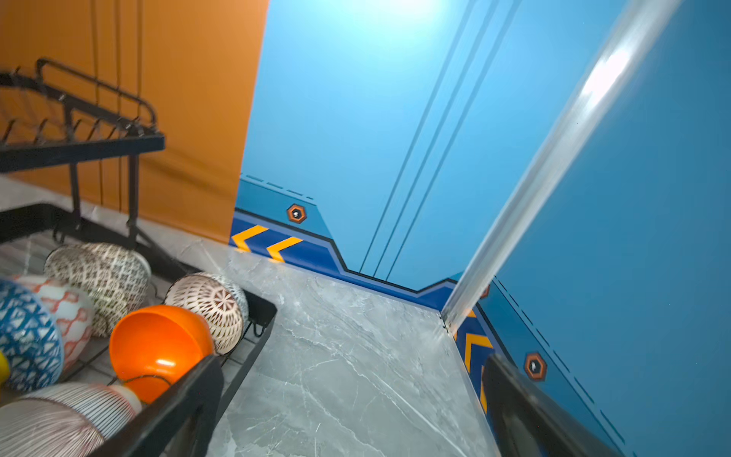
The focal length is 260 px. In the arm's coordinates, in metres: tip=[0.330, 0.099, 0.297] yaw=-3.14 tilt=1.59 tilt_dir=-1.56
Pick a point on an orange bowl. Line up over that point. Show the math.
Orange bowl: pixel (161, 340)
Going straight down, the gripper lands: below the picture
Error right in the picture ≈ -0.157 m
Error up in the picture ≈ 0.158 m
Picture right, in the arm's axes = (cos(yaw), sin(yaw)) = (cos(-3.14), sin(-3.14)) = (-1.000, -0.002)
Picture up, in the arm's axes = (-sin(yaw), cos(yaw)) = (0.002, -1.000)
Move = error right × picture right + error up × picture up = -0.157 × (-1.000, -0.002) + 0.158 × (0.002, -1.000) = (0.157, -0.158) m
Goal = tip + move = (0.330, 0.099) + (0.157, -0.158) = (0.487, -0.059) m
Length of the move = √(0.157² + (-0.158)²) = 0.223 m
Lined up before the move (within 0.02 m)? 0.223 ≥ 0.02, so no
